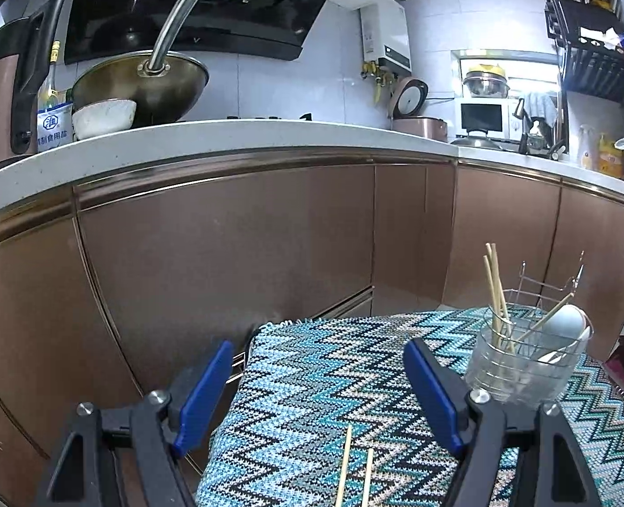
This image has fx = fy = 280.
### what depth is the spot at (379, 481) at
196 mm

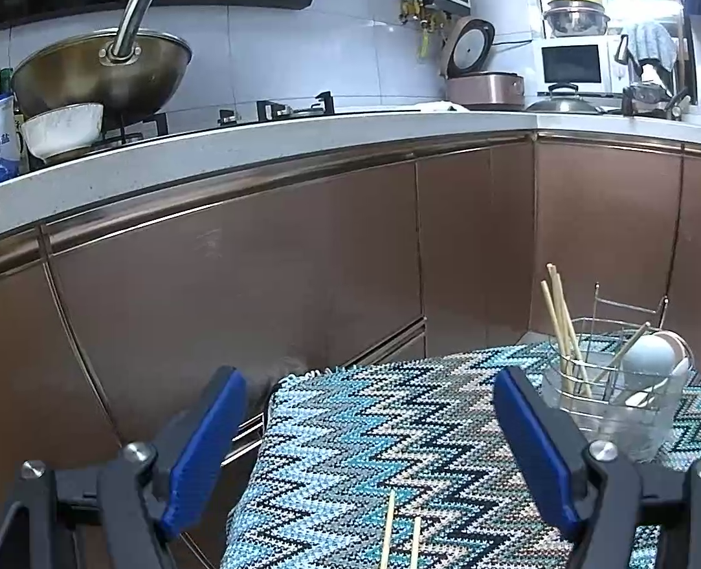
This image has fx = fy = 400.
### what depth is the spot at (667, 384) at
252 mm

